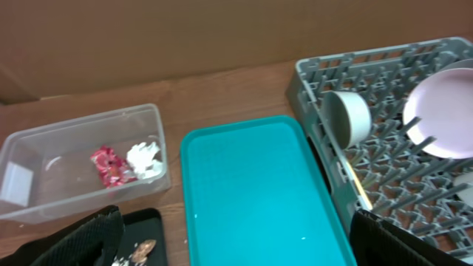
What's the distance from my viewpoint to the teal tray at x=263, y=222? Answer in a sentence.
The teal tray appears at a camera distance of 49.5cm.
How far left or right should I steer the arm to line up with the teal tray? Answer in a sentence.
The arm's lateral step to align the jaws with the teal tray is 5.4cm to the right.
To point directly at the teal tray, which way does the arm need to shift in the wrist camera view, upward or downward? Answer in a sentence.
To line up on the teal tray, the camera view shows the gripper should go down.
